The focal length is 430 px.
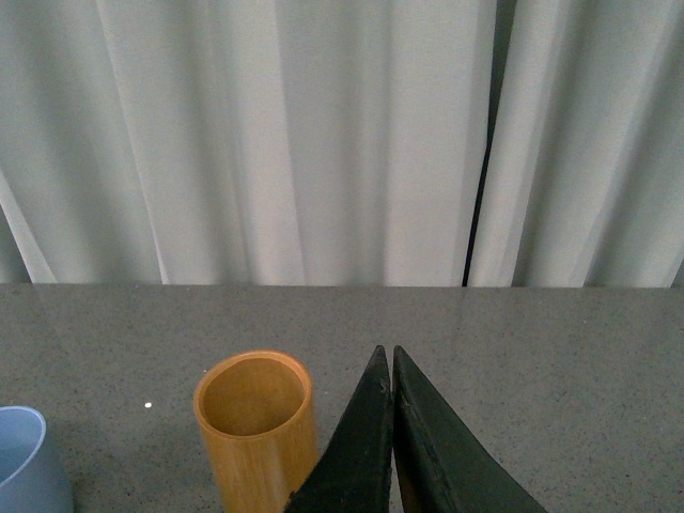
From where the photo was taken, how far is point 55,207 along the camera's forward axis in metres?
0.578

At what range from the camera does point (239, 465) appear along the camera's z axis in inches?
10.15

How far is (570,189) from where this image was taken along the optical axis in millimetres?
560

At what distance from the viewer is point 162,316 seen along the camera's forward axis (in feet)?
1.862

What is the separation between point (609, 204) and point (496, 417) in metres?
0.340

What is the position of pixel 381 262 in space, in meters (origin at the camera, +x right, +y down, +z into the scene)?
(0.056, 0.001, 0.631)

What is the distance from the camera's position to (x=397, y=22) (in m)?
0.450

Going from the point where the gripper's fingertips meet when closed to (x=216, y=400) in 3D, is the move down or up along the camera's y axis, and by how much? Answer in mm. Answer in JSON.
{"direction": "down", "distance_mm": 74}

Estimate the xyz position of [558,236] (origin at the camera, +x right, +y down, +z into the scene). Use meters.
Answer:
(0.303, -0.035, 0.595)

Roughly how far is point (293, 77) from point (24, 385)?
448mm

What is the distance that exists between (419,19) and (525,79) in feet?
0.449

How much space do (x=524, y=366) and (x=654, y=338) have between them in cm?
18.8

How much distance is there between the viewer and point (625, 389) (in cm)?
44.9

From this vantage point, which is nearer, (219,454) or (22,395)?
(219,454)

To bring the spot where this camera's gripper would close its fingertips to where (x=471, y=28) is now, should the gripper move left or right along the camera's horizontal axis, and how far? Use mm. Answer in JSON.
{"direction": "right", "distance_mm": 127}

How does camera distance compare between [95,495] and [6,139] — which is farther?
[6,139]

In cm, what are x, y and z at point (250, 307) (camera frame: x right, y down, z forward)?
(-12.7, 6.3, 58.6)

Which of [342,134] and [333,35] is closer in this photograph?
[333,35]

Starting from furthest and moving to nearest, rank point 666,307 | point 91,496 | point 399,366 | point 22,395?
1. point 666,307
2. point 22,395
3. point 91,496
4. point 399,366

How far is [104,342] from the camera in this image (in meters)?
0.520

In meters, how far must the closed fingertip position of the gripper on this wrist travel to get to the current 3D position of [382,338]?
0.433

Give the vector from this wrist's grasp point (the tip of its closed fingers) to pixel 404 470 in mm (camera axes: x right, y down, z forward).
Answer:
(3, 14, -27)

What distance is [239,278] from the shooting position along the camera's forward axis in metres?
0.665

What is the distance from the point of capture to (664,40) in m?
0.454

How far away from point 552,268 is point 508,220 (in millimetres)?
120

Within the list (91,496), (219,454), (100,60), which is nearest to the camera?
(219,454)

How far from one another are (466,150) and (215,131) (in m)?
0.317
